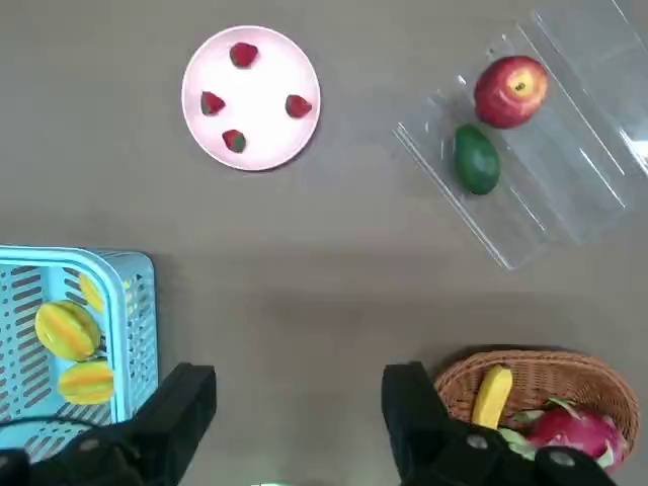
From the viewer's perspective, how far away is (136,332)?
54.6cm

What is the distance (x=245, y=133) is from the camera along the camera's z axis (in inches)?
22.95

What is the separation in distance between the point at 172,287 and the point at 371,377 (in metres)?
0.361

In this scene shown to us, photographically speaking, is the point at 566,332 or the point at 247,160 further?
the point at 566,332

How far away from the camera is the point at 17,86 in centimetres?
57.3

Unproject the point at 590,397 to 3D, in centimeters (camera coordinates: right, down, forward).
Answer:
(44.0, 25.1, 64.8)

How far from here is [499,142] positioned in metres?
0.593

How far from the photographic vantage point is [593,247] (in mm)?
625

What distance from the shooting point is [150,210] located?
608 mm

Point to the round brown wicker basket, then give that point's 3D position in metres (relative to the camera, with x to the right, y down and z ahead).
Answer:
(543, 377), at (0.361, 0.217, 0.649)

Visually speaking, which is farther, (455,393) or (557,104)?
(455,393)

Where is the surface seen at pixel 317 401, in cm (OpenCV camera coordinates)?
(-1.7, 26.5, 67.0)

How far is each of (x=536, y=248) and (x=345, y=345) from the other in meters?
0.345

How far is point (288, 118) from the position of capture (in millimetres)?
578

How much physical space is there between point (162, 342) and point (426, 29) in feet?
2.093

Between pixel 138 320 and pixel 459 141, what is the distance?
1.678 ft

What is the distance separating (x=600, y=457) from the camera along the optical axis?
0.574 m
